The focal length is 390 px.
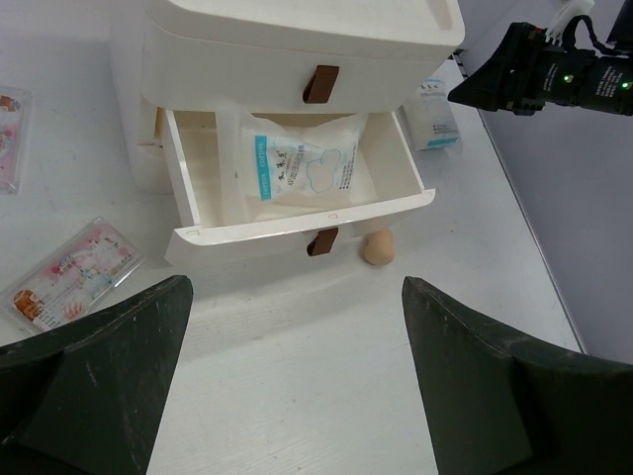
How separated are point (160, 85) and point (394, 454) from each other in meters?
0.450

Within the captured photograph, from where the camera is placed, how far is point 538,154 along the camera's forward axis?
72.8cm

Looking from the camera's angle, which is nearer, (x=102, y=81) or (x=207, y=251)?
(x=207, y=251)

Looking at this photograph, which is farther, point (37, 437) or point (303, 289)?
point (303, 289)

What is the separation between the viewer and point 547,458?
0.209 ft

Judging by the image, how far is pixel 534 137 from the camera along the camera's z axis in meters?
0.732

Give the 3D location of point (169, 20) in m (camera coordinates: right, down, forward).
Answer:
(-0.085, -0.135, 0.235)

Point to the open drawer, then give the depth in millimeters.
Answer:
[297,236], 336 millimeters

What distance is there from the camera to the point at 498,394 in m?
0.074

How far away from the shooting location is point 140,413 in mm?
108

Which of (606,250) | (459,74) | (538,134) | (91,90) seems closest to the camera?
(91,90)

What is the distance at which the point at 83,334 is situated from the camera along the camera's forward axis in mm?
88

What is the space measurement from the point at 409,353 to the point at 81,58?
54.2 cm

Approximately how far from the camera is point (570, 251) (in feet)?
2.293

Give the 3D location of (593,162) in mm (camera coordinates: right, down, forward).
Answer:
(484, -133, 652)

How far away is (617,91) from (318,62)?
1.104 ft

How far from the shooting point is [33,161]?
1.294 ft

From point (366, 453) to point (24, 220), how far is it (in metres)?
0.434
